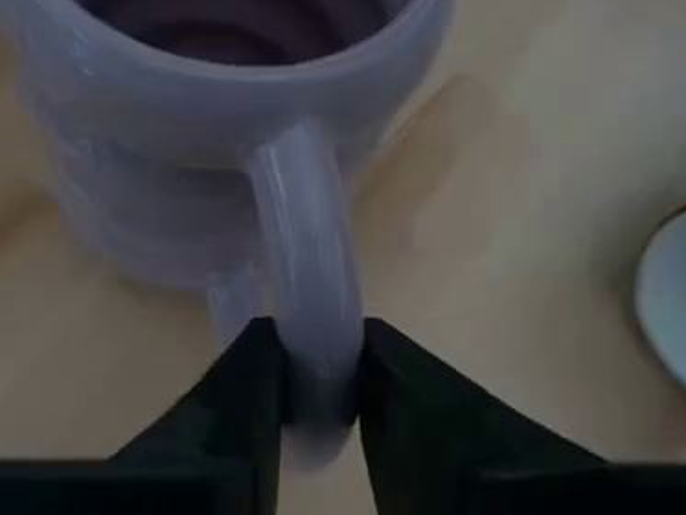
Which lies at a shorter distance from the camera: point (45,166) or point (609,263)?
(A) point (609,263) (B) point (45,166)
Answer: (B)
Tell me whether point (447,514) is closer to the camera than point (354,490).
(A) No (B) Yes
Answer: (B)
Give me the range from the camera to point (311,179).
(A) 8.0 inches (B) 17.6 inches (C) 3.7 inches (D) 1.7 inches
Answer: (C)
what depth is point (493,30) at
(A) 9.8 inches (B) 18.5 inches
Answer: (A)
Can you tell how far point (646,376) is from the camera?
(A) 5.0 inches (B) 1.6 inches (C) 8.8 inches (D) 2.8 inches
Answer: (C)
